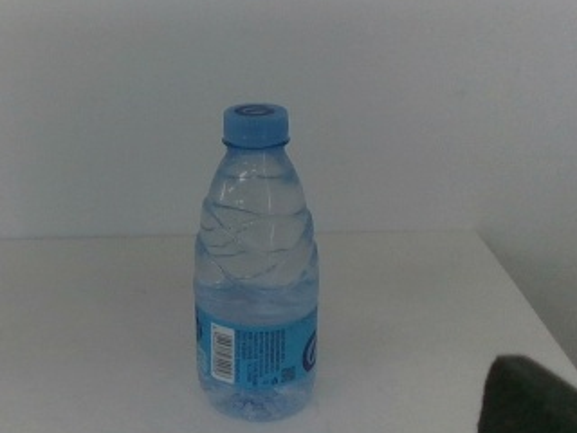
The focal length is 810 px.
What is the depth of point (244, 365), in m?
0.41
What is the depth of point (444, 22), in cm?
57.2
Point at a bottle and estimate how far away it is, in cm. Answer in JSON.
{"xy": [256, 260], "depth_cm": 39.4}
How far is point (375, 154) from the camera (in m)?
0.61
